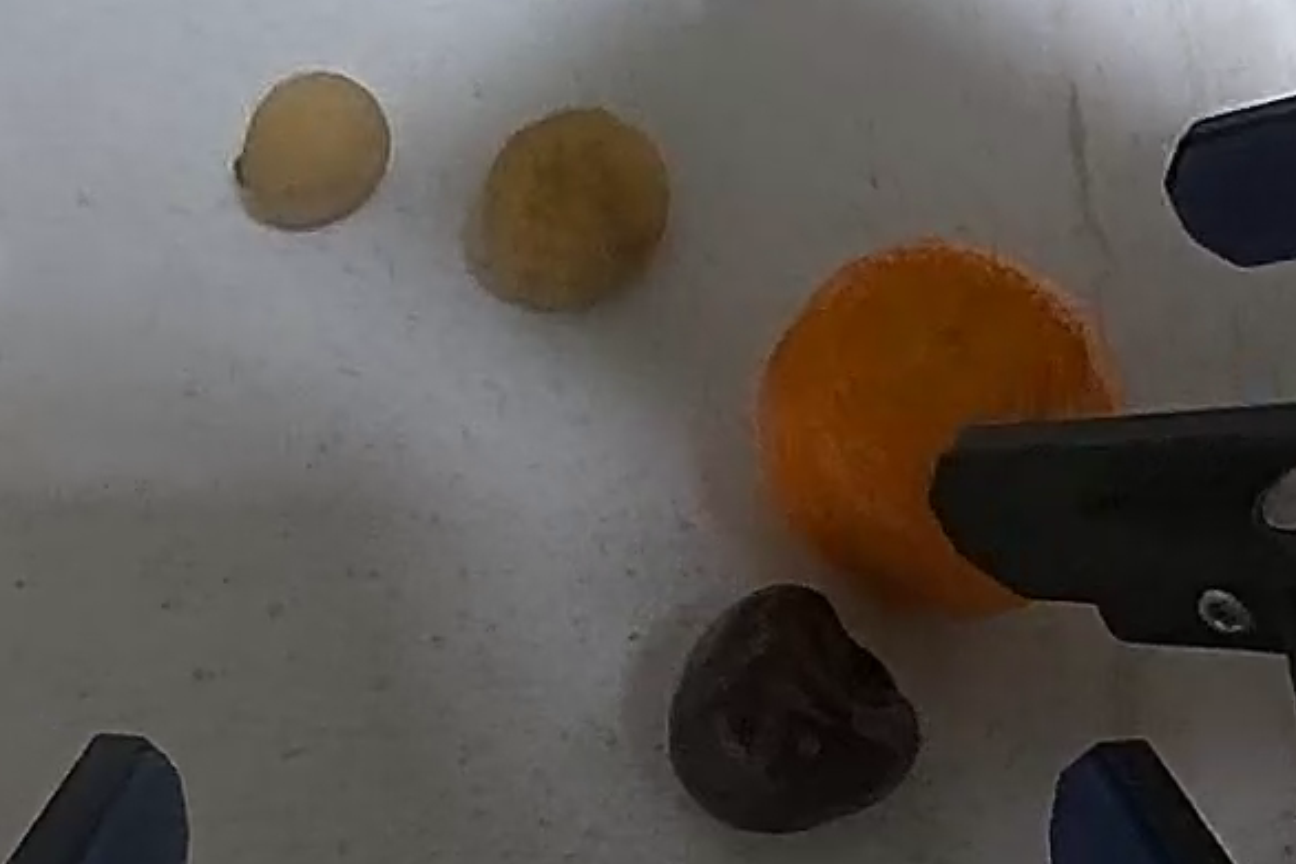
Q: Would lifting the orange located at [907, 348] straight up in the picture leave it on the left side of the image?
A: no
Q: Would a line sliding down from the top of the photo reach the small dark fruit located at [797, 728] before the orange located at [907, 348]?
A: no
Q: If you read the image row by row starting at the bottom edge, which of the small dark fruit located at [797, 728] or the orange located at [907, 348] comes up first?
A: the small dark fruit
